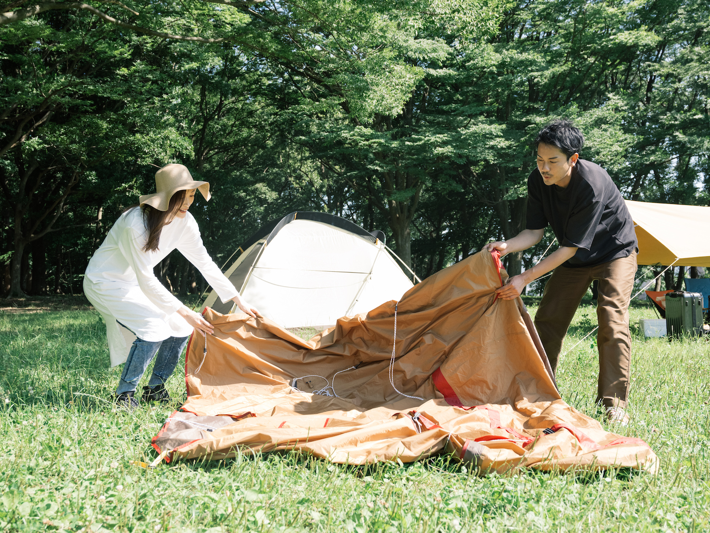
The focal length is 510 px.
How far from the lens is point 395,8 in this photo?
21.1 feet

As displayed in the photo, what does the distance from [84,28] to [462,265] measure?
28.9 feet

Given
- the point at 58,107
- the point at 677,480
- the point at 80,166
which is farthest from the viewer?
the point at 80,166

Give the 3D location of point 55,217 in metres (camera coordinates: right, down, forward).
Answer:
(-7.76, -1.27, 13.15)

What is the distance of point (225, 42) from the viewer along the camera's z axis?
7.08m

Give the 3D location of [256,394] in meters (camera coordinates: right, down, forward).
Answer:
(-0.57, 0.74, 2.96)

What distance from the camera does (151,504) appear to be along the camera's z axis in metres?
1.61

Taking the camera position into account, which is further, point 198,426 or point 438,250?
point 438,250

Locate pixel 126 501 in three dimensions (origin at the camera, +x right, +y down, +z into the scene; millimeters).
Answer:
(-725, 747, 1615)

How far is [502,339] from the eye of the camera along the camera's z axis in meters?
2.76

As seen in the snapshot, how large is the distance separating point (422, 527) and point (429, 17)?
795 cm

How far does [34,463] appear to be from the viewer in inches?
74.0

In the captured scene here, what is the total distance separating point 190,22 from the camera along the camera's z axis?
305 inches

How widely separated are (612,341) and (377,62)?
605 centimetres

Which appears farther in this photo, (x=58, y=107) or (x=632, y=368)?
(x=58, y=107)

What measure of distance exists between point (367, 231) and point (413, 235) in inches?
731

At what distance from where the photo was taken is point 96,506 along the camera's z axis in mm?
1584

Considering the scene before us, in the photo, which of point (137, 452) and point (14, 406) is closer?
point (137, 452)

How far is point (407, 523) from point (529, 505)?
1.39 ft

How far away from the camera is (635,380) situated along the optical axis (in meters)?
3.43

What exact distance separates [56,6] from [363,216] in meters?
16.4

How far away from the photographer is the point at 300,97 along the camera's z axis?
1301cm

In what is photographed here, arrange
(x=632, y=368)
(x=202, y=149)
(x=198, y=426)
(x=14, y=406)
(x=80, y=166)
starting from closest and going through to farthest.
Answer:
(x=198, y=426)
(x=14, y=406)
(x=632, y=368)
(x=80, y=166)
(x=202, y=149)
